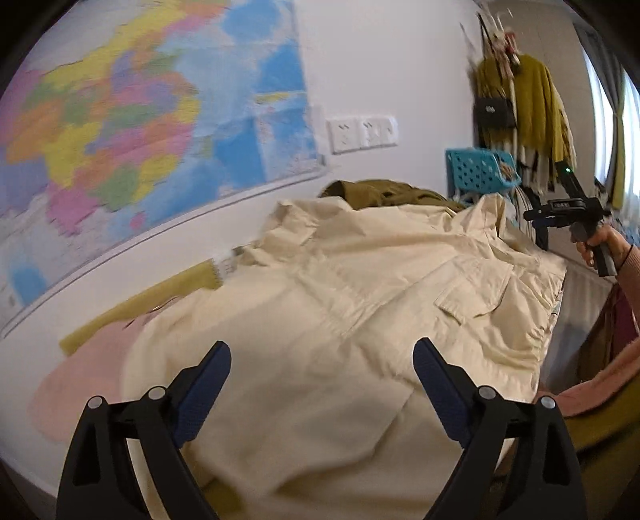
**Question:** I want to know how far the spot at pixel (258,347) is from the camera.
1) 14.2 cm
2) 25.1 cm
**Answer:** 2)

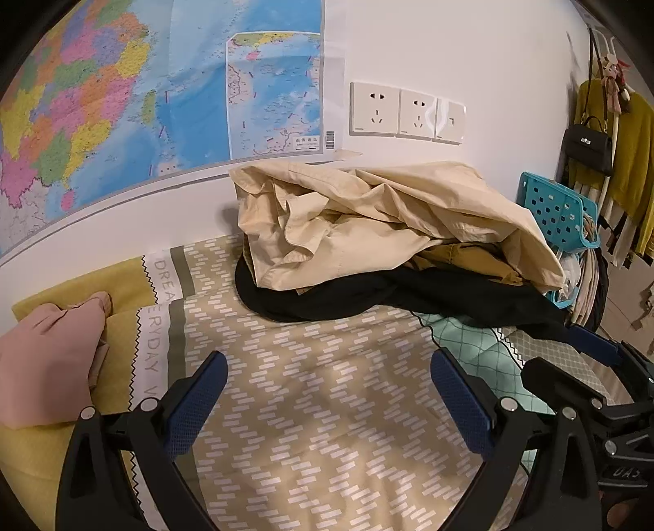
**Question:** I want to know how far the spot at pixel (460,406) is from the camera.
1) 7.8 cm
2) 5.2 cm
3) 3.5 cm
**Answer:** 1)

